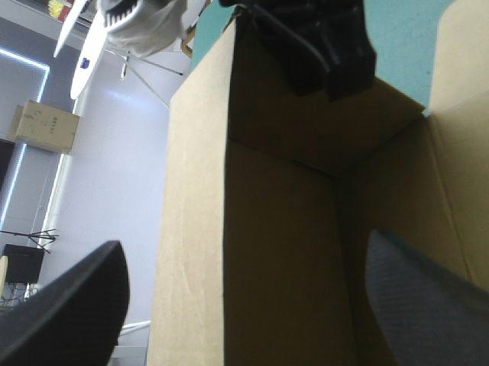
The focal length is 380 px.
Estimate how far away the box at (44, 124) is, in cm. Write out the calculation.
Actual span ~ 42.3 cm
Edges: (38, 146), (50, 107)
Span in pixels = sqrt((50 - 38)**2 + (146 - 107)**2) = 41 px
Depth = focal length * actual span / span in pixels = 380 * 42.3 / 41 = 392.0 cm
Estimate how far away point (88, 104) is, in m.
4.285
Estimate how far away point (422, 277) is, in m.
0.087
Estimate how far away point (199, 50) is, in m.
0.757
